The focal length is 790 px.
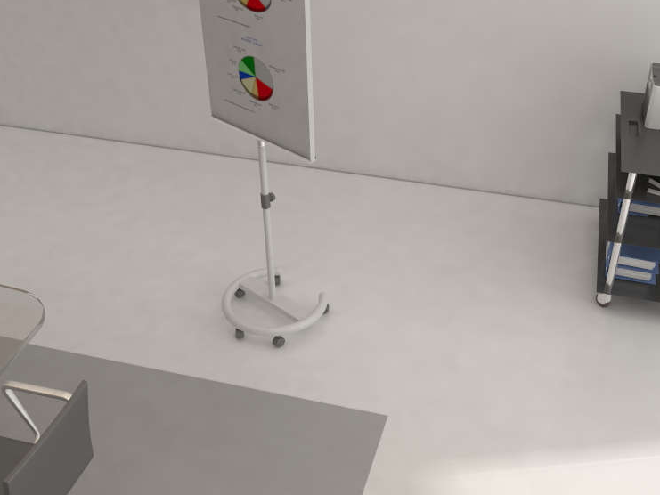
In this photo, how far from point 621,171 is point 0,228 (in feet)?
11.8

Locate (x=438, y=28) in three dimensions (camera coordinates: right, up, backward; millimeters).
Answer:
(650, 1310, -4659)

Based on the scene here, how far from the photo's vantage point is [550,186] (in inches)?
197

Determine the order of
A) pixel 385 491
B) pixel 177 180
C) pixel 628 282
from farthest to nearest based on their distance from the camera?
pixel 177 180, pixel 628 282, pixel 385 491

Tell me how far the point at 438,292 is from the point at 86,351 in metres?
1.83

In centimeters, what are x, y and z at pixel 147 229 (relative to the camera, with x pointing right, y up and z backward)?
(-111, 11, -488)

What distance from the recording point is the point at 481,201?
16.6 feet

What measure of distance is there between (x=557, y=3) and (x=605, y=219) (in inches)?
51.0

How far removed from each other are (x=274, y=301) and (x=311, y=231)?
0.83 meters

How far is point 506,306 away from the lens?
13.7 feet

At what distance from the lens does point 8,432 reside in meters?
3.56

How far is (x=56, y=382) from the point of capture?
3802mm

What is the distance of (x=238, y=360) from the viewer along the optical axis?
12.8 ft

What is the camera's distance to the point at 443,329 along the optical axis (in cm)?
404

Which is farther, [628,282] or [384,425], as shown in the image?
[628,282]

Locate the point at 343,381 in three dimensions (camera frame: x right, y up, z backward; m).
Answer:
(0.06, -0.63, -3.76)

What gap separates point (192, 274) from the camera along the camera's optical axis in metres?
4.48

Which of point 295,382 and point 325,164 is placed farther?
point 325,164

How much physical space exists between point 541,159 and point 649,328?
4.49 feet

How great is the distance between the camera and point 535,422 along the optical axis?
11.5 ft

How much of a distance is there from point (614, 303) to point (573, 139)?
1.14m

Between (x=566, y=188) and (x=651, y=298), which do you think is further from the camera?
(x=566, y=188)

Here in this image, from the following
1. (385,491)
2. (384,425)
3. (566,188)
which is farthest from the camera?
(566,188)
